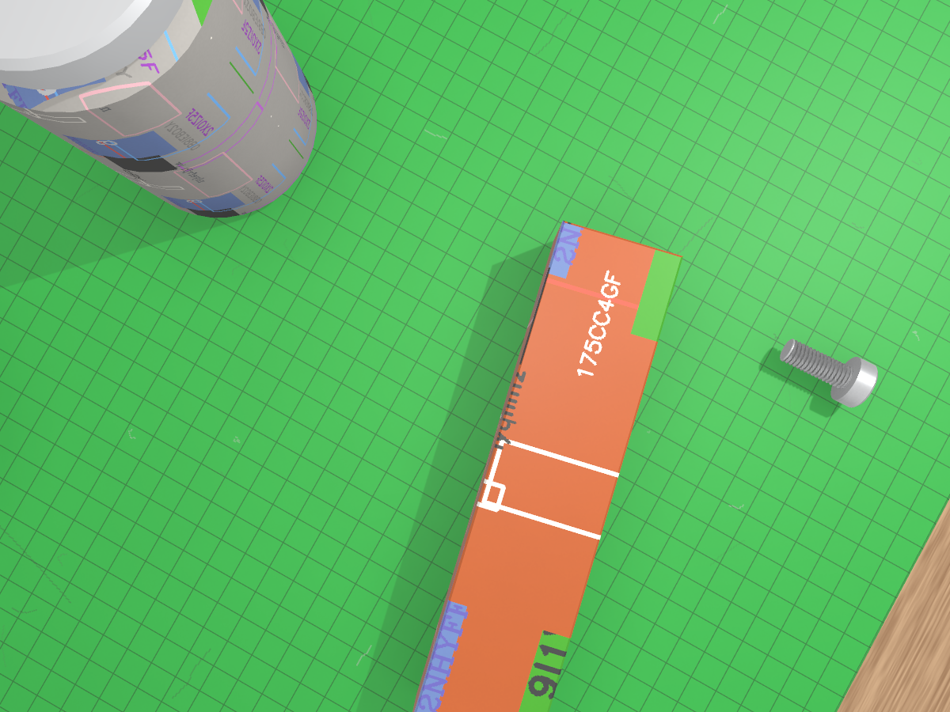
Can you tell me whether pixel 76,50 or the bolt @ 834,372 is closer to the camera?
pixel 76,50
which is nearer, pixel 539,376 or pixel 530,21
pixel 539,376
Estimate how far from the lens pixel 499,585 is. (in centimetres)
27.7
